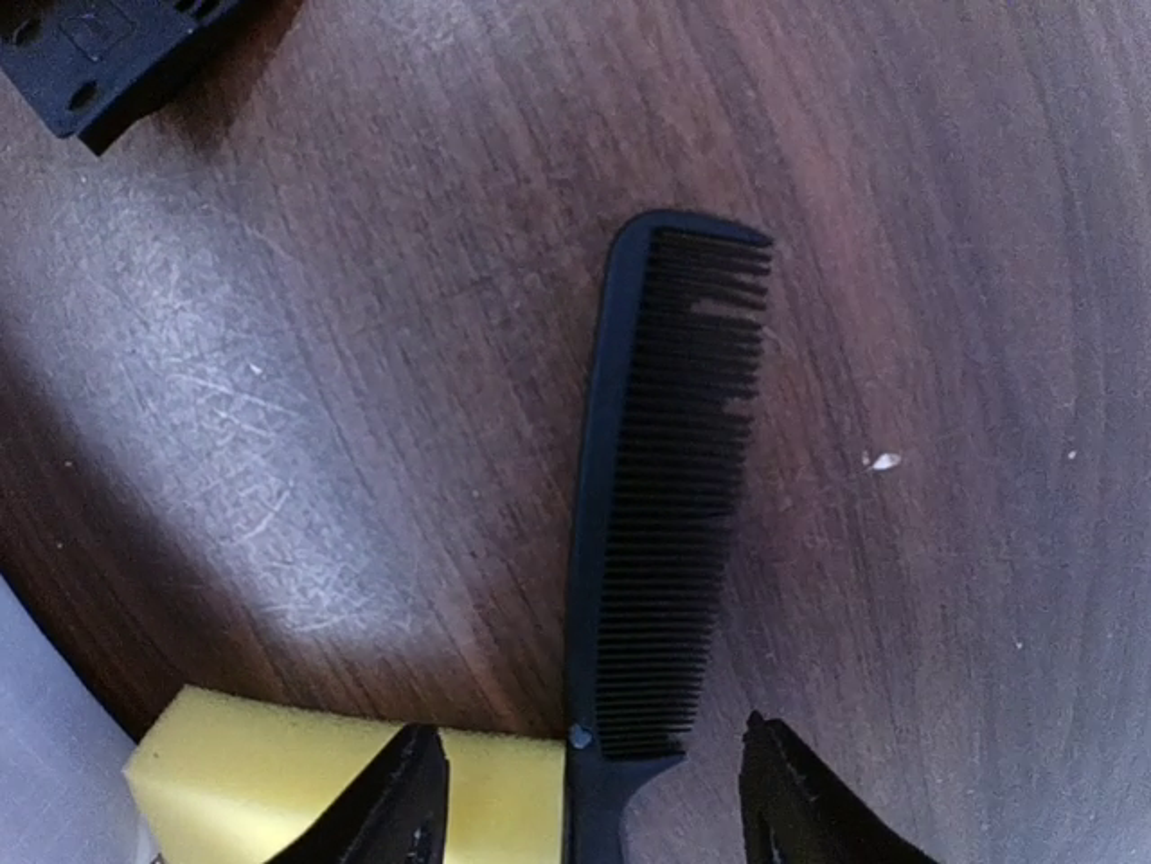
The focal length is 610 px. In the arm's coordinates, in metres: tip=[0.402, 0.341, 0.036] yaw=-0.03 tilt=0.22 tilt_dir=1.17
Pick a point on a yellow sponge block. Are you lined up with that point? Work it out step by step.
Yellow sponge block: at (234, 774)
Going straight down, the gripper lands at: (586, 689)
Error right in the image ≈ -0.068 m
Error up in the image ≈ -0.008 m
Image right, in the arm's axes = (cos(yaw), sin(yaw)) = (cos(-0.03), sin(-0.03)) = (1.000, -0.030)
Image up, in the arm's axes = (-sin(yaw), cos(yaw)) = (0.030, 1.000)
Move = error right * image right + error up * image up = -0.068 * (1.000, -0.030) + (-0.008) * (0.030, 1.000) = (-0.068, -0.006) m
New position = tip + move = (0.402, 0.341) + (-0.068, -0.006) = (0.334, 0.335) m
Length of the move = sqrt((-0.068)^2 + (-0.006)^2) = 0.068 m
Lined up (within 0.02 m)? 0.068 >= 0.02, so no
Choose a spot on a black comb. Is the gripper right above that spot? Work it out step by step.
Black comb: at (680, 333)
Going straight down, the gripper lands at: (586, 689)
Error right in the image ≈ 0.016 m
Error up in the image ≈ 0.067 m
Image right, in the arm's axes = (cos(yaw), sin(yaw)) = (cos(-0.03), sin(-0.03)) = (1.000, -0.030)
Image up, in the arm's axes = (-sin(yaw), cos(yaw)) = (0.030, 1.000)
Move = error right * image right + error up * image up = 0.016 * (1.000, -0.030) + 0.067 * (0.030, 1.000) = (0.018, 0.067) m
New position = tip + move = (0.402, 0.341) + (0.018, 0.067) = (0.420, 0.408) m
Length of the move = sqrt(0.018^2 + 0.067^2) = 0.069 m
Lined up (within 0.02 m)? 0.069 >= 0.02, so no
